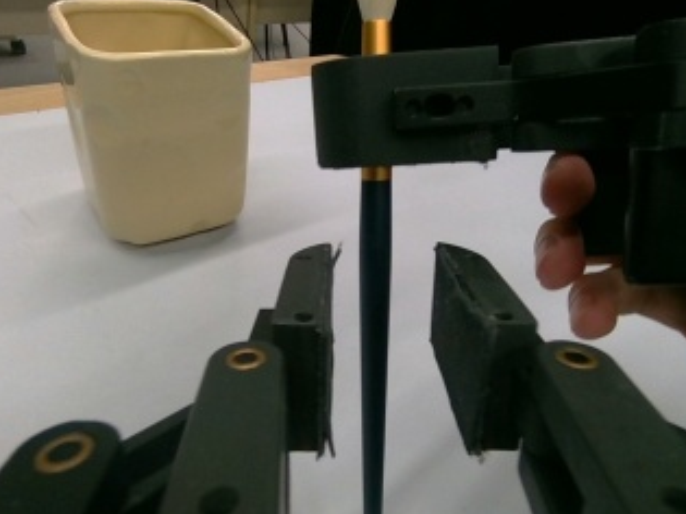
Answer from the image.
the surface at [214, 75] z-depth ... 8.7 in
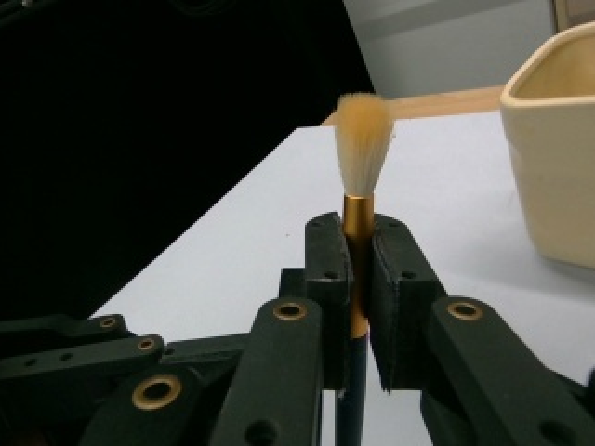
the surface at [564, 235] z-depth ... 8.2 in
